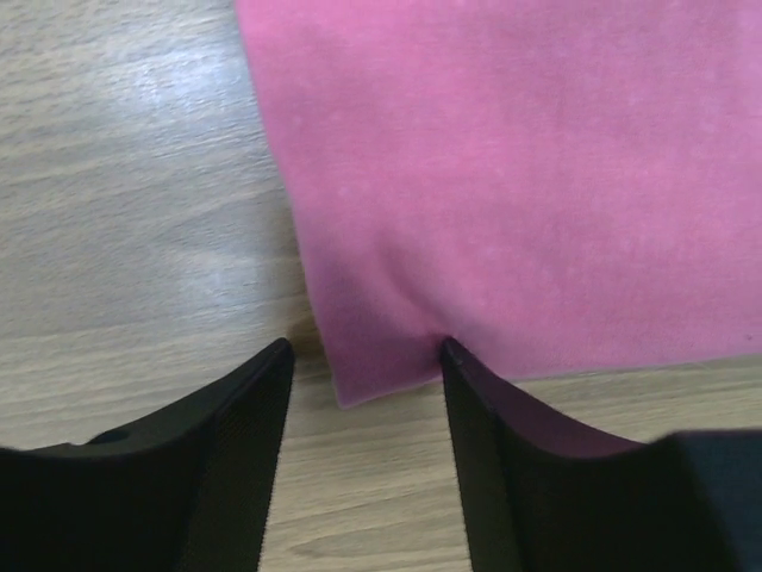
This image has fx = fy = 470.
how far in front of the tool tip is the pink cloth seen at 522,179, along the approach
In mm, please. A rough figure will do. approx. 19mm
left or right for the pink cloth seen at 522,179 right
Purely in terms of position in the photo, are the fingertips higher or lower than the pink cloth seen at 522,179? lower
